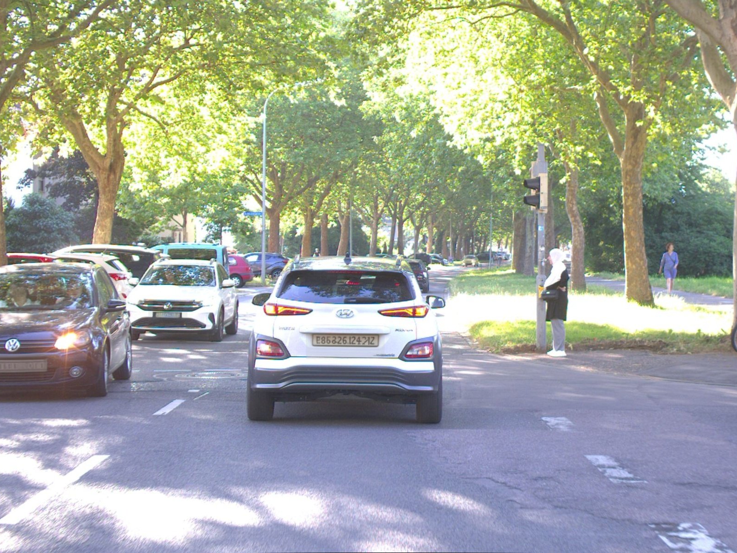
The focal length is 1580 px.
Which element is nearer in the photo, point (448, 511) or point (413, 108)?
point (448, 511)

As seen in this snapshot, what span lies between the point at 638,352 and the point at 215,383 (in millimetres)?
8429

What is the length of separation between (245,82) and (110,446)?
28630 millimetres

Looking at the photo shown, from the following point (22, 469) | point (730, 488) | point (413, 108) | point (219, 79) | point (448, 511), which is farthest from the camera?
point (413, 108)

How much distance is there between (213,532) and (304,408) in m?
5.26

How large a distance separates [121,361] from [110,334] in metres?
0.63

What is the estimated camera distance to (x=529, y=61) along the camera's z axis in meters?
44.9

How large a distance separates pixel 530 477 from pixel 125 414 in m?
5.61

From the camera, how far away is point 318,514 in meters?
9.70

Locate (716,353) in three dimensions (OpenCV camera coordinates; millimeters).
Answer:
(5303, 1172, 24028)

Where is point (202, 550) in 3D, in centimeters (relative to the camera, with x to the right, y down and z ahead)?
(-89, 145, 846)

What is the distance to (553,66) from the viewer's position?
149ft

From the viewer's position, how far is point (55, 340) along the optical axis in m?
16.6

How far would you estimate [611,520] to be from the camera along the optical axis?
30.9 ft

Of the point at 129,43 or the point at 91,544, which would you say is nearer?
the point at 91,544

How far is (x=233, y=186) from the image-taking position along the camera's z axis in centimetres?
6091

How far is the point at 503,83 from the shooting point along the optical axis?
167 ft

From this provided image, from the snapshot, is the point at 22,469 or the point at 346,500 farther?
the point at 22,469

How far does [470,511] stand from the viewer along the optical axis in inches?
388

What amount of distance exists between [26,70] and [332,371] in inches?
985

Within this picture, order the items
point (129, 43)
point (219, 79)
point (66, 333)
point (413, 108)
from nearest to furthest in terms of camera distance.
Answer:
1. point (66, 333)
2. point (129, 43)
3. point (219, 79)
4. point (413, 108)

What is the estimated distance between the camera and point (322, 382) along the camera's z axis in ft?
44.6

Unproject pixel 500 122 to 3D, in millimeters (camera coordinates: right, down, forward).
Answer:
(4271, -4968, 51236)
